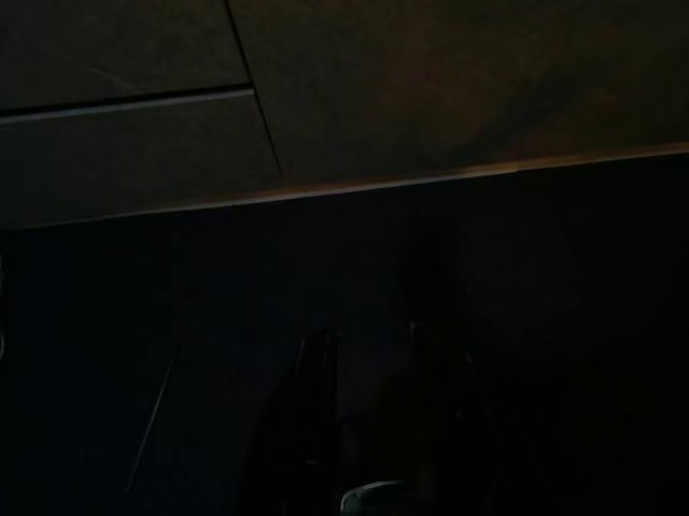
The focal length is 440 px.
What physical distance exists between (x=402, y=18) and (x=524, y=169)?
46.0cm

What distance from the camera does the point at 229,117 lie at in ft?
1.386

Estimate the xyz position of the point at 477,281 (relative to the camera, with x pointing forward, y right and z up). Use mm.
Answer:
(686, 207, -43)

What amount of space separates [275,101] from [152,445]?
0.529 m

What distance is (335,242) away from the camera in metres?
0.704

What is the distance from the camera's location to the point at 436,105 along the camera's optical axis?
0.447 metres

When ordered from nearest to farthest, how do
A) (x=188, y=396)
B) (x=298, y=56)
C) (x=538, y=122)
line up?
(x=298, y=56)
(x=538, y=122)
(x=188, y=396)

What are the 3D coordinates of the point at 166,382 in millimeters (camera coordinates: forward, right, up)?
(655, -274, -195)

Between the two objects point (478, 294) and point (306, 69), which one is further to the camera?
point (478, 294)

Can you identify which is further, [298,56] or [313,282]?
[313,282]

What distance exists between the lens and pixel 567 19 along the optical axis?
34.7cm

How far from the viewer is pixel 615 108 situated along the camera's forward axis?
0.503m

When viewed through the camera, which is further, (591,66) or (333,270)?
(333,270)

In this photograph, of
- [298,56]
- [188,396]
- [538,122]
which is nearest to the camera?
[298,56]

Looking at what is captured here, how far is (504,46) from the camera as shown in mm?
369

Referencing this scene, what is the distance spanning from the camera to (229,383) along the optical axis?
0.655m

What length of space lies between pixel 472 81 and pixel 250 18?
217mm

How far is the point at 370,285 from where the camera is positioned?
68.5 cm

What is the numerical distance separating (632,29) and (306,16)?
281mm

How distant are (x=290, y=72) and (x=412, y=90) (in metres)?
0.122

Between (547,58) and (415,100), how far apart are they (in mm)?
124

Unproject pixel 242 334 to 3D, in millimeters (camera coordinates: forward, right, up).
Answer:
(672, -161, -125)

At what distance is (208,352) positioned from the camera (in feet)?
2.185
